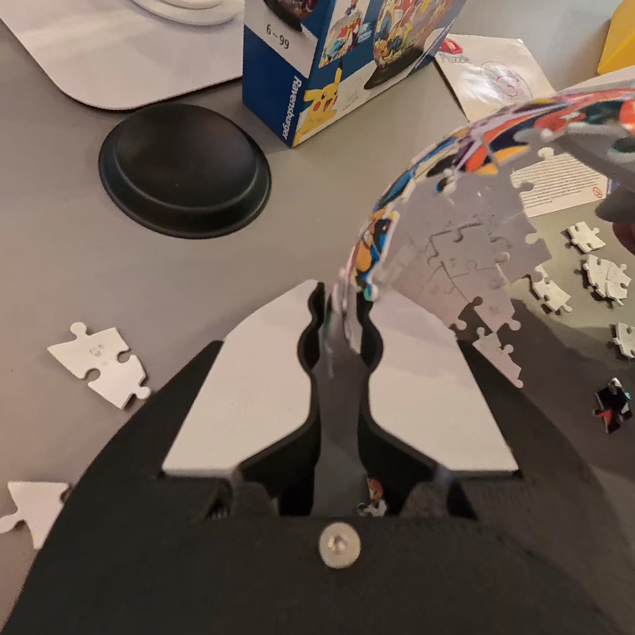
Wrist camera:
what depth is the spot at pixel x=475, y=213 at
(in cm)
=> 14.2 cm.
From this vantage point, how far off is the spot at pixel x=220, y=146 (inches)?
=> 7.8 in.
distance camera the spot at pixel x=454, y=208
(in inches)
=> 5.2 in.
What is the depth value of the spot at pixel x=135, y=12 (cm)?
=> 22.5 cm.
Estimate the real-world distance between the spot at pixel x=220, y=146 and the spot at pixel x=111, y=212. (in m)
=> 0.069 m.
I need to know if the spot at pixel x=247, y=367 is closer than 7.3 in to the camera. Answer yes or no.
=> Yes.
